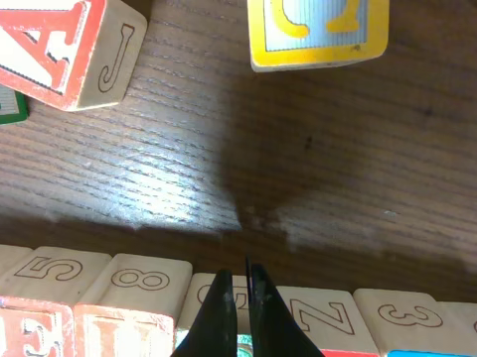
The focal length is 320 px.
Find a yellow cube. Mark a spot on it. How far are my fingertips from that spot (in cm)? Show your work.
Where the fingertips would meet: at (232, 295), depth ≈ 9.5 cm
Yellow cube: at (310, 34), depth ≈ 7.1 cm
Forward = object depth − fingertip depth = 7.1 − 9.5 = -2.4 cm
Right of the fingertips ≈ 1.7 cm
Down from the fingertips ≈ -6.6 cm
Total distance = √(forward² + right² + down²) = √((-2.4)² + 1.7² + (-6.6)²) = 7.2 cm
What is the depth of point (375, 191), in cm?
11.0
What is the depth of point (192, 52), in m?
0.10
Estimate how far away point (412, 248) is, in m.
0.11
